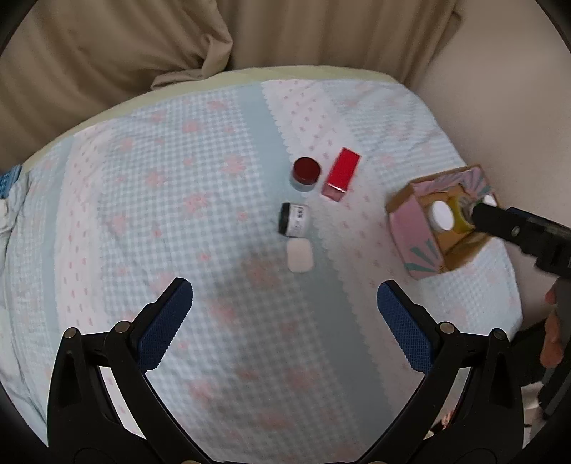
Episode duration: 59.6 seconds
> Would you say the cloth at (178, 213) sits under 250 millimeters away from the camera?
Nope
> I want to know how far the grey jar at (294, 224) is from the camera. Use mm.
It's 345 millimeters away.
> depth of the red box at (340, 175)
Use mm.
Roughly 393 millimeters.
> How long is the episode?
The episode lasts 59.6 seconds.
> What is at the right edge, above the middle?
A person's hand and arm
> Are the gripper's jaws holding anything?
No, the gripper's jaws are empty.
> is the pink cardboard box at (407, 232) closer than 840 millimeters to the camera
Yep
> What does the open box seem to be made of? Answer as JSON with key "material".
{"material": "cardboard"}
